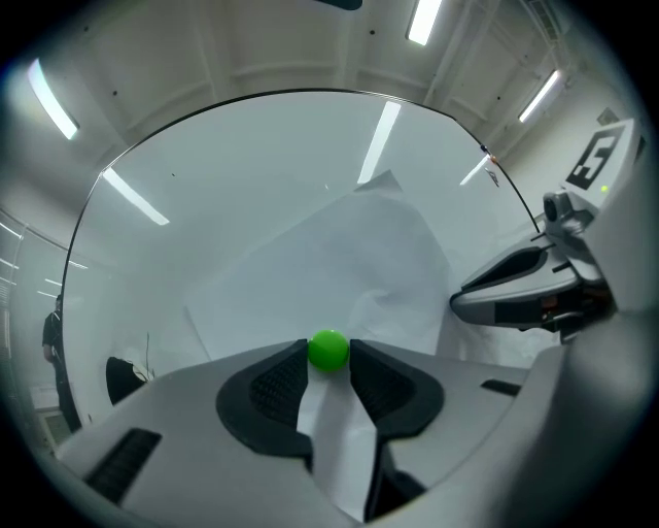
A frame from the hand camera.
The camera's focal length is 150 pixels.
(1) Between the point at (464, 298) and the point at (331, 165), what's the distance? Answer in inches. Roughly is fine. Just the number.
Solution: 8
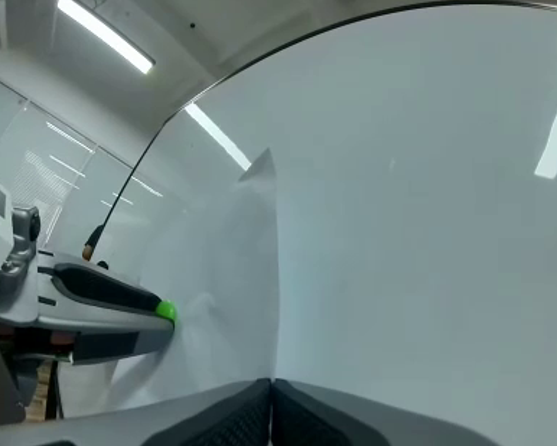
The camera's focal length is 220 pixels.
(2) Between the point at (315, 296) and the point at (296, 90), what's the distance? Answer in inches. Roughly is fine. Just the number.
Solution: 10
